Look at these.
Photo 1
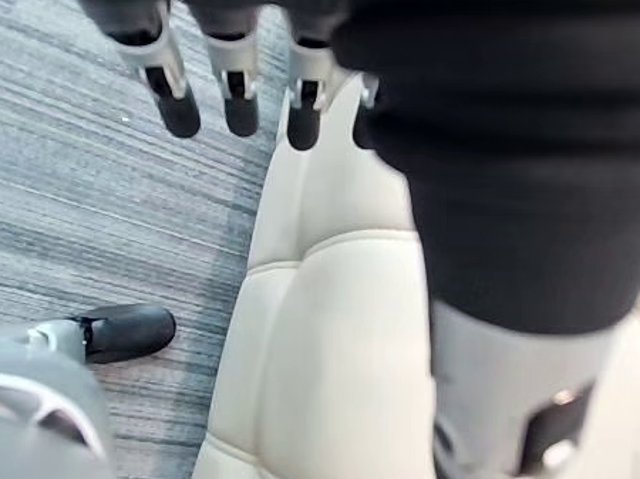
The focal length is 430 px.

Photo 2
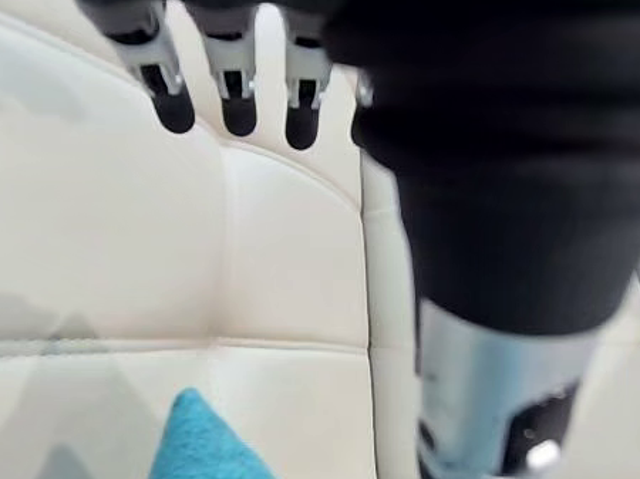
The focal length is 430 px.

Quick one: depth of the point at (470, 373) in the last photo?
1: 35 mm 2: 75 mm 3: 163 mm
2
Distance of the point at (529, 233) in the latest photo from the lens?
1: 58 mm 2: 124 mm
1
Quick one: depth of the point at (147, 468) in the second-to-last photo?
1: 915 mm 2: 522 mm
2
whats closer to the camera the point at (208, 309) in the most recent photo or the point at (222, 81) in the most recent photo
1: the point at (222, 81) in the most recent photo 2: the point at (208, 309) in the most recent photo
1
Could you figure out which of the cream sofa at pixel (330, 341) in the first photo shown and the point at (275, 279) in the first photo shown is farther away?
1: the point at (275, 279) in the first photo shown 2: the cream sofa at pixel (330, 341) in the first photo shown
1
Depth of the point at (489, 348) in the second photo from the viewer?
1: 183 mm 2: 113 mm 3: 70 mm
3
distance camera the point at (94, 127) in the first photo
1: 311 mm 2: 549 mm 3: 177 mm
2
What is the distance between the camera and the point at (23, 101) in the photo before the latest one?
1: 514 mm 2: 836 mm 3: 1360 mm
1
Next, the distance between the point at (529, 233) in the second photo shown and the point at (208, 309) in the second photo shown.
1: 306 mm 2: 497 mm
1
